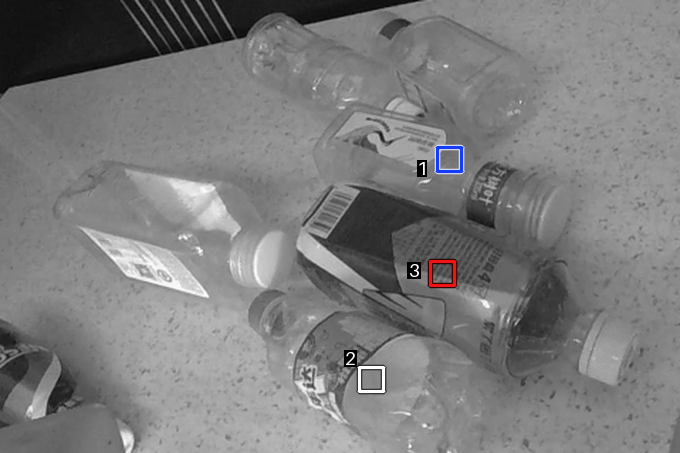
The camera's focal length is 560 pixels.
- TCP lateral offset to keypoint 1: Right: 0.034 metres.
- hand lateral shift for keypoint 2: Left: 0.009 metres.
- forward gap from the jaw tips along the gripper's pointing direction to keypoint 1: 0.241 metres.
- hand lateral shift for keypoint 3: Right: 0.025 metres.
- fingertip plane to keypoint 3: 0.164 metres.
